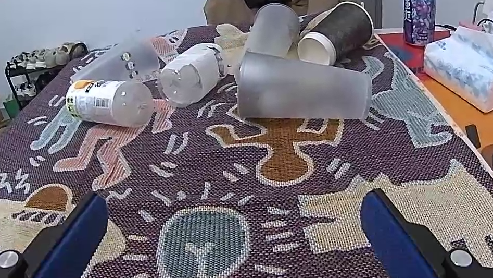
Of the black paper cup at (346, 28) and the tissue pack at (468, 61), nearest the camera position is the tissue pack.
To fit around the labelled cup at (274, 87), the fingers should spread 65 millimeters.
The labelled cup at (274, 87) appears at a camera distance of 358 millimeters.
The Euclidean distance from the labelled cup at (274, 87) to the black paper cup at (346, 28) measures 217 millimeters.
